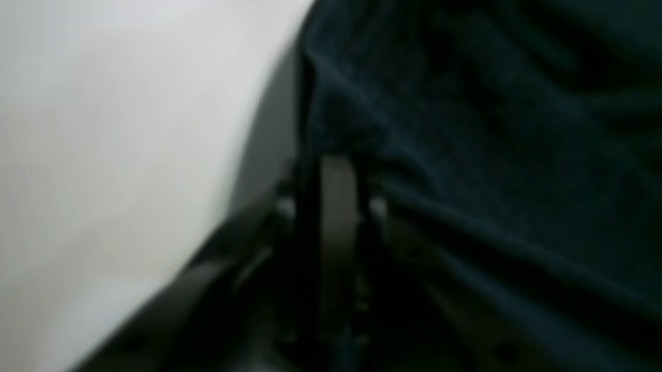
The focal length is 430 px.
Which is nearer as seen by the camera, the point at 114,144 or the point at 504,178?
the point at 114,144

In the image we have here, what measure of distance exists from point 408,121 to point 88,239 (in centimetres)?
9.9

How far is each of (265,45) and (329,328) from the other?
85 mm

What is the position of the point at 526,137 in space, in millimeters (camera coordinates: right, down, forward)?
(64, -16, 145)

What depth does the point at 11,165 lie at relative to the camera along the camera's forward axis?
0.367 feet

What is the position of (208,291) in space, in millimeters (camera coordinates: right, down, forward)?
(-21, 18, 71)

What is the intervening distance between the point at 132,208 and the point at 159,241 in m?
0.01

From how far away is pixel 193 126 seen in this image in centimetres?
12.4

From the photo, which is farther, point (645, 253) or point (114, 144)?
point (645, 253)

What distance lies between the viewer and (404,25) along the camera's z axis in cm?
14.2

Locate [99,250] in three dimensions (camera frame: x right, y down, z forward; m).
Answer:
(-0.063, 0.018, 0.113)

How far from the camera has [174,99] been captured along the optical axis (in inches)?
4.89

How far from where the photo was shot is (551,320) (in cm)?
14.4

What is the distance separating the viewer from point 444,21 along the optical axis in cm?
14.2

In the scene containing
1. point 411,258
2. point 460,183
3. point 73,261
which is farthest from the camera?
point 460,183

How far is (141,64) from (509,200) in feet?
0.41

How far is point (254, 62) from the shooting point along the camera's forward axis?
13.1cm

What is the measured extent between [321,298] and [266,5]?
0.09 meters

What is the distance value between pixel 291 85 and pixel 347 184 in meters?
0.04

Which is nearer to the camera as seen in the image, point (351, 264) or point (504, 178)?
point (351, 264)

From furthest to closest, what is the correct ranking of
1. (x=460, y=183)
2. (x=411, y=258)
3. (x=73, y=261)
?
(x=460, y=183), (x=73, y=261), (x=411, y=258)

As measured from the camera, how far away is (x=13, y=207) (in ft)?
0.36

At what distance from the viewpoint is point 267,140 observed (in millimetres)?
128
